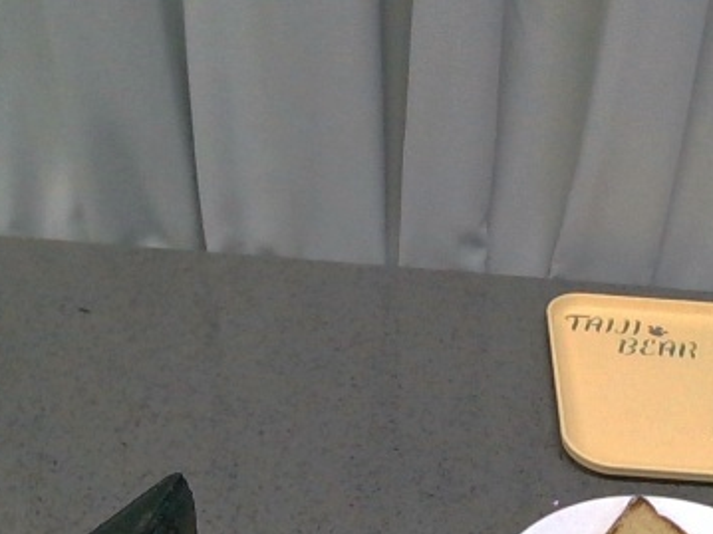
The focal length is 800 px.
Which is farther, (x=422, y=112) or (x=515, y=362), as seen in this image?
(x=422, y=112)

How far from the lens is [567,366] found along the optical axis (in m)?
0.61

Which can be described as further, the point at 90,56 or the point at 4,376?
the point at 90,56

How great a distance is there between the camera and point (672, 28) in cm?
61.0

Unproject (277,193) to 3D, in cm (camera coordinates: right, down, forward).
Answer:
(-7.0, -6.5, 74.6)

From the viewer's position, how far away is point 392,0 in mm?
662

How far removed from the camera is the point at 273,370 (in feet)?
2.00

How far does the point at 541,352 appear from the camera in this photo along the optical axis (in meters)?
0.63

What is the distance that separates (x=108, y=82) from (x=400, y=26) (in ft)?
0.82

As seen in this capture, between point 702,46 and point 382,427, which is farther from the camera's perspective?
point 702,46

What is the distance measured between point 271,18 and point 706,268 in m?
0.44

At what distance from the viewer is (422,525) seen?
1.503 ft

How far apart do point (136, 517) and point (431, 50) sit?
601 mm

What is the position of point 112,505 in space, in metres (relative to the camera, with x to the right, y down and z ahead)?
(-0.146, 0.143, 0.480)

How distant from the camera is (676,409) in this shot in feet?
1.82

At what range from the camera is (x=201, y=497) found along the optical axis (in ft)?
1.59

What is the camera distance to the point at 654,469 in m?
0.49

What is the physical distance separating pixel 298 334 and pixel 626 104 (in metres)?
0.33

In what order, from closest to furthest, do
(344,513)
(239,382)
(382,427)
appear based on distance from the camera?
(344,513), (382,427), (239,382)

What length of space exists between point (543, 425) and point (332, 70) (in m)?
0.34

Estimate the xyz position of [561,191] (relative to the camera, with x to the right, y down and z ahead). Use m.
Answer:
(0.182, -0.067, 0.702)

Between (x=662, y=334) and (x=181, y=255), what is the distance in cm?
44.9

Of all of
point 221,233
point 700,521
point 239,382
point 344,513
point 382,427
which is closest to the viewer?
point 700,521
